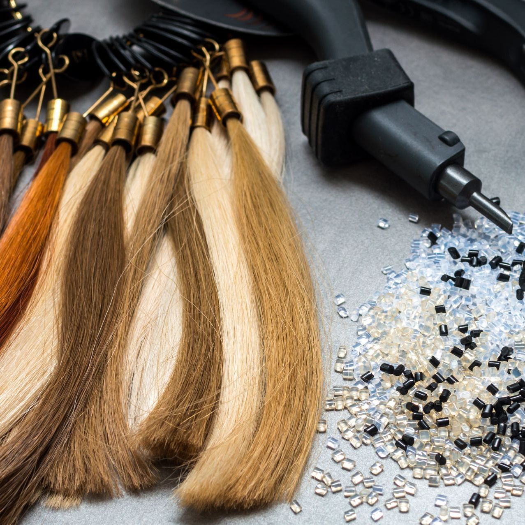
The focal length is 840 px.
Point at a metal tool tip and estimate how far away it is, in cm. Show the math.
Pixel: (491, 211)
Endpoints: (471, 195), (512, 229)
Size in pixels = sqrt((512 - 471)^2 + (229 - 195)^2) = 53 px
Actual size ≈ 1.6 cm
Distance from the camera = focal length * actual size / size in pixels = 840 * 1.6 / 53 = 25.4 cm
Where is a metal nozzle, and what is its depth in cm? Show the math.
Pixel: (470, 195)
Endpoints: (442, 172), (512, 228)
Size in pixels = sqrt((512 - 442)^2 + (228 - 172)^2) = 90 px
Actual size ≈ 2.7 cm
Distance from the camera = focal length * actual size / size in pixels = 840 * 2.7 / 90 = 25.2 cm
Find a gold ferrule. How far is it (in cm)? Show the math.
Pixel: (126, 130)
Endpoints: (124, 146), (129, 111)
Size in pixels = sqrt((129 - 124)^2 + (146 - 111)^2) = 35 px
Actual size ≈ 1.2 cm
Distance from the camera = focal length * actual size / size in pixels = 840 * 1.2 / 35 = 28.8 cm
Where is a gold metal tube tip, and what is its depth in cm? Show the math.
Pixel: (72, 129)
Endpoints: (73, 151), (77, 112)
Size in pixels = sqrt((77 - 73)^2 + (151 - 112)^2) = 39 px
Actual size ≈ 1.3 cm
Distance from the camera = focal length * actual size / size in pixels = 840 * 1.3 / 39 = 28.0 cm
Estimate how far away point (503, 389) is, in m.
0.227
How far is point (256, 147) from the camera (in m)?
0.279
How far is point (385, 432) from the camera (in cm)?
22.7
